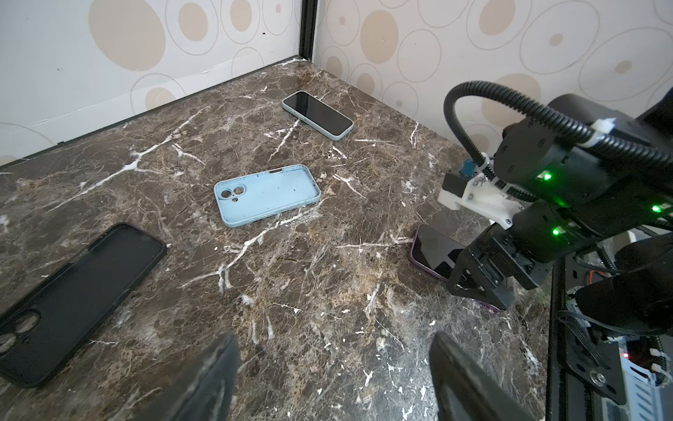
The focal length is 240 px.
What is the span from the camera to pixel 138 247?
0.283 meters

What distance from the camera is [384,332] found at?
0.928ft

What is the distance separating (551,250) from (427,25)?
50.9 cm

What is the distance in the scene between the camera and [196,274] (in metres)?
0.281

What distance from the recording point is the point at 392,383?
0.254 meters

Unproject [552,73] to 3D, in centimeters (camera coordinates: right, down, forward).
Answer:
(42.3, -24.5, 45.3)

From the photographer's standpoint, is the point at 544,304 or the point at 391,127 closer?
the point at 544,304

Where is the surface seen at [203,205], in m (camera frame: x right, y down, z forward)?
(-0.186, -0.006, 0.336)

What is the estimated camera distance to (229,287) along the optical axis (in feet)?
0.918

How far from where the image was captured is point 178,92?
0.487 metres

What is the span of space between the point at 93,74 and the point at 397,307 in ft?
1.848

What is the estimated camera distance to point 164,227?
0.307 meters

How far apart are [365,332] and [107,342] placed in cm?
26.4

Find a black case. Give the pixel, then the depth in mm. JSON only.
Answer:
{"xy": [76, 298], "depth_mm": 243}

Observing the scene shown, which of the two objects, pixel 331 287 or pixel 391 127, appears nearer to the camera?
pixel 331 287

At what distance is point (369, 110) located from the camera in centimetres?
56.0

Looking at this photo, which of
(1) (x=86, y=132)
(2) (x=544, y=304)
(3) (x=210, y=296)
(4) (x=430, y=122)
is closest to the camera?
(3) (x=210, y=296)

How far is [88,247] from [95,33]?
1.005ft
